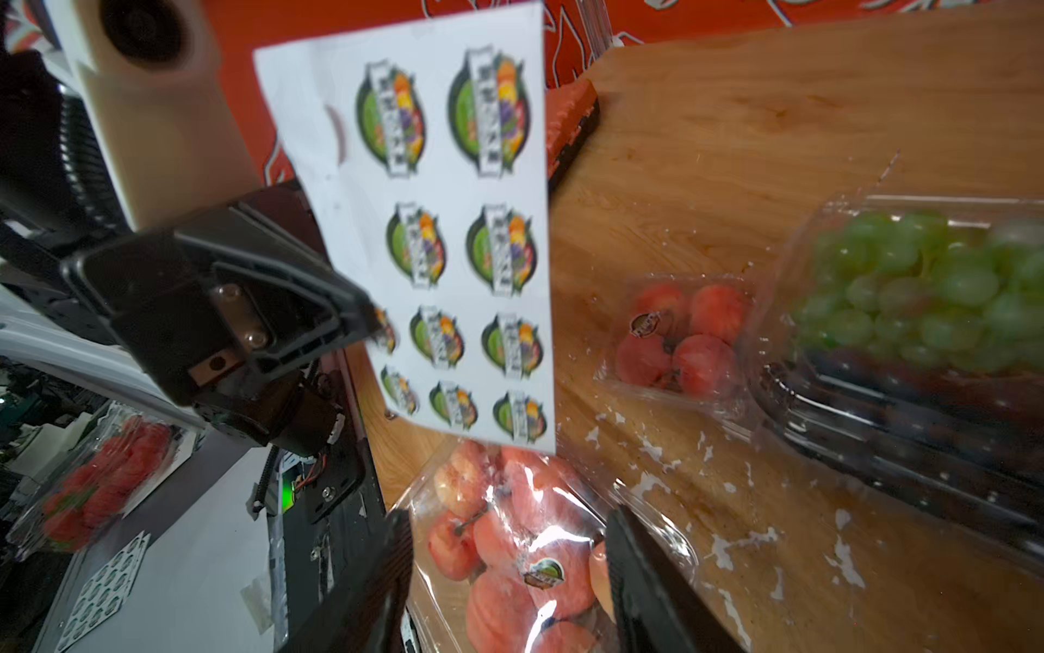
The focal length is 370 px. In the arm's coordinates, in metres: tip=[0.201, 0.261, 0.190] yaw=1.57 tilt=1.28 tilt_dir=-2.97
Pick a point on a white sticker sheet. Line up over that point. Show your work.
White sticker sheet: pixel (408, 110)
Spot straight below the gripper: (664, 620)
Gap right in the picture: about 0.010 m (measured parallel to the ground, though from here the point appears left of the landing spot)
Gap up in the picture: about 0.069 m
Picture right, in the arm's axes = (cos(yaw), sin(yaw)) = (cos(1.57), sin(1.57)) = (0.001, 1.000)
Picture up, in the arm's axes = (-sin(yaw), cos(yaw)) = (-1.000, 0.001)
Move = gap right * picture right + gap up * picture up = 0.010 * (0.001, 1.000) + 0.069 * (-1.000, 0.001) = (-0.069, 0.010) m
New position = tip + move = (0.201, 0.261) + (-0.069, 0.010) = (0.132, 0.271) m
Length of the move = sqrt((-0.069)^2 + 0.010^2) = 0.070 m
Lined up before the move (within 0.02 m)? 0.070 >= 0.02, so no
